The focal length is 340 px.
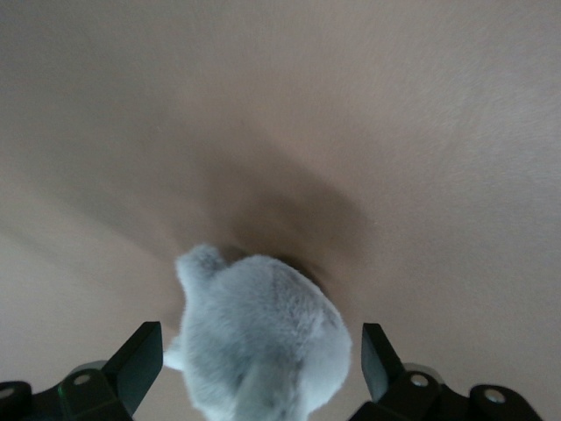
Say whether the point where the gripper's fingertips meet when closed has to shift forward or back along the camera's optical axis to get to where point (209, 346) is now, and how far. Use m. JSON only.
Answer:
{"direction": "back", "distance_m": 0.021}

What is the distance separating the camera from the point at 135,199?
0.189 metres

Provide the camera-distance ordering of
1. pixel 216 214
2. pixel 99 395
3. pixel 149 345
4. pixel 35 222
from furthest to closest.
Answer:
pixel 35 222 → pixel 216 214 → pixel 149 345 → pixel 99 395

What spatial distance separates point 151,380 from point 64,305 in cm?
14.0

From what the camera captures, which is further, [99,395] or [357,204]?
[357,204]

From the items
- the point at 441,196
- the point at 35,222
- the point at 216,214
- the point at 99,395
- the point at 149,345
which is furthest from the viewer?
the point at 35,222

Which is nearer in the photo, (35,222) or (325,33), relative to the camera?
(325,33)

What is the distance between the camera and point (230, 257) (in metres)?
0.195

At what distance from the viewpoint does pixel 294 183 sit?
16.9 cm

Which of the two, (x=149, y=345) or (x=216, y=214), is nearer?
(x=149, y=345)

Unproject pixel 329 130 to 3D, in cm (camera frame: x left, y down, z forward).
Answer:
(-2.1, -3.8, 15.5)

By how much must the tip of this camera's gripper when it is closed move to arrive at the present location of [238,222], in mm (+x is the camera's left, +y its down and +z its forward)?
(14, -58, 20)

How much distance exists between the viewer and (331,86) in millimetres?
147

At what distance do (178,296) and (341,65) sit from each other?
16.4cm

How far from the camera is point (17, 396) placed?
0.098 m

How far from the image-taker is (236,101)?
15.6 cm

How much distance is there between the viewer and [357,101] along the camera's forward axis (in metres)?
0.147

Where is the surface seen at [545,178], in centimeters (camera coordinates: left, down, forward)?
(-11.5, -1.6, 14.7)

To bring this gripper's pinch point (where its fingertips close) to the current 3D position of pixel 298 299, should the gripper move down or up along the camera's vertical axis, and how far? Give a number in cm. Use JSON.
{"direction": "up", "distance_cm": 2.5}

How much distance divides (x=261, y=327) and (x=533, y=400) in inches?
7.15

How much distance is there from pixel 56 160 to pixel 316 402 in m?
0.183

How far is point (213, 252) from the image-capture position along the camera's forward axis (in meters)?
0.186

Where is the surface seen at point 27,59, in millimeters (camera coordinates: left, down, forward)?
(125, -76, 165)

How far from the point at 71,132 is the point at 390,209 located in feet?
0.558

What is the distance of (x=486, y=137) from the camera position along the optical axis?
0.474ft

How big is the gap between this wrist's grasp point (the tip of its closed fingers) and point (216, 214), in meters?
0.070

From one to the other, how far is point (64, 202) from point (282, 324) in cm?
15.1
